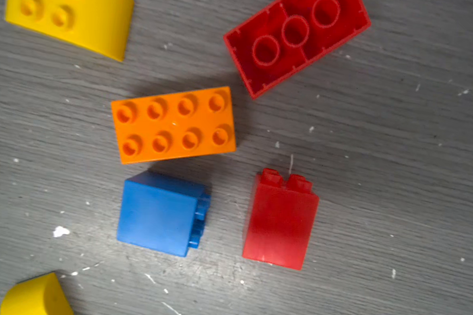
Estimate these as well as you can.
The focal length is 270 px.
Q: how long is the orange brick located at [170, 126] actually, not in the image
In centimetres, please.
A: I'd say 6.2 cm.
Q: The orange brick located at [170, 126] to the blue brick located at [165, 203], how far, in centimetres?
A: I get 3.7 cm.
